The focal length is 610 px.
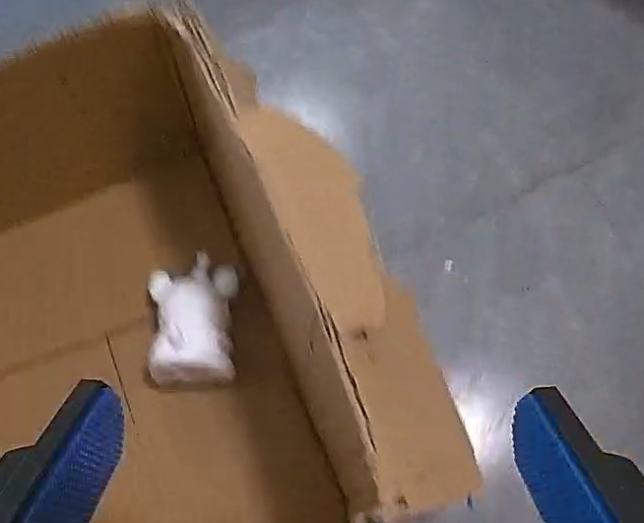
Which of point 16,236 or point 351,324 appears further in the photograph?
point 16,236

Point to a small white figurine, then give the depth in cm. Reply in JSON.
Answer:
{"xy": [190, 326], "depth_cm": 33.6}

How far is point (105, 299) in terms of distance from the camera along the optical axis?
1.270 ft

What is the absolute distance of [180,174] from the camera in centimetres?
41.9

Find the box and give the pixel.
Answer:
[301,316]

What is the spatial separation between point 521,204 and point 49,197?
74.6 centimetres

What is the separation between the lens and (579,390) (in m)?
0.827

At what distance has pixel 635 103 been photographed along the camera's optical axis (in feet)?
3.311

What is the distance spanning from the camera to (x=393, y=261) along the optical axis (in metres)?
0.905

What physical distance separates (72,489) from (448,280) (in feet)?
2.743

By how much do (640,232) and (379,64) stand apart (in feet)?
1.783

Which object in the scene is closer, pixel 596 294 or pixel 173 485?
pixel 173 485

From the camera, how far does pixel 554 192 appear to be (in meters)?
0.943

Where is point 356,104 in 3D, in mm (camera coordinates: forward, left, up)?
(1006, -60, 266)

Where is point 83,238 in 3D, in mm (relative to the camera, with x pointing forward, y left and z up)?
(403, 168, 15)

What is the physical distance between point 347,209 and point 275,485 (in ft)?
0.594

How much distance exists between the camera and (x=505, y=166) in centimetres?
96.1

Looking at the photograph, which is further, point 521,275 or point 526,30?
point 526,30

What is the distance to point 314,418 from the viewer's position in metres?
0.345
